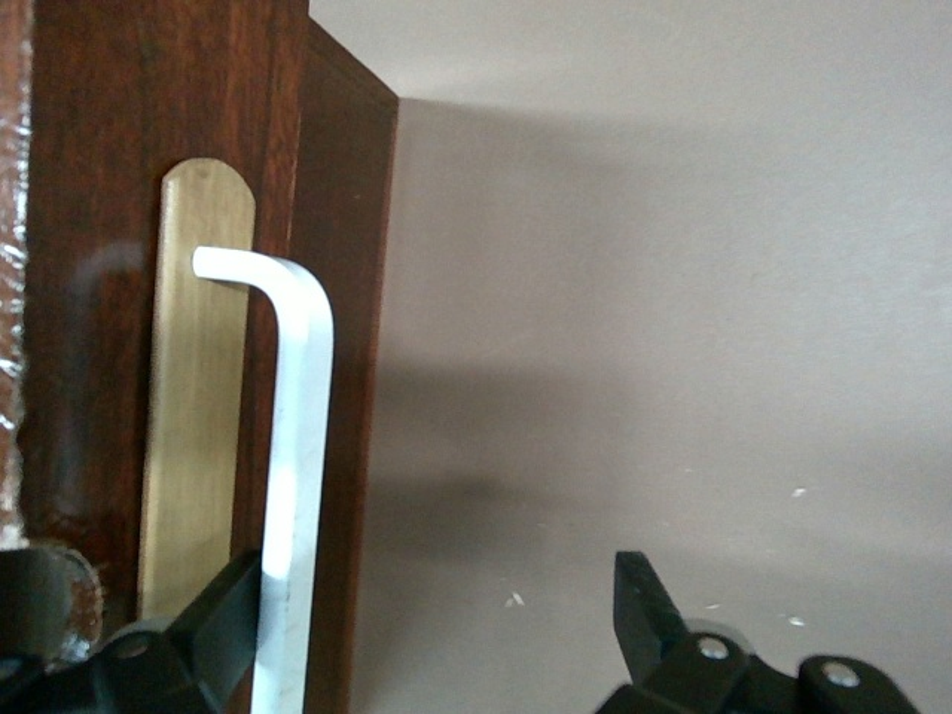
Input: lateral delta fingertips to the white U-shaped handle at (299, 298)
[A] left: 3.0 centimetres [B] right: 3.0 centimetres
Output: [A]
Input: What's the range from the camera to the white U-shaped handle at (299, 298)?
[A] 19.6 centimetres [B] 12.9 centimetres
Output: [B]
Input: How far vertically does the white U-shaped handle at (299, 298) sit from the gripper's forward line, in the gripper's own frame?
[A] down: 8.0 centimetres [B] up: 8.0 centimetres
Output: [B]
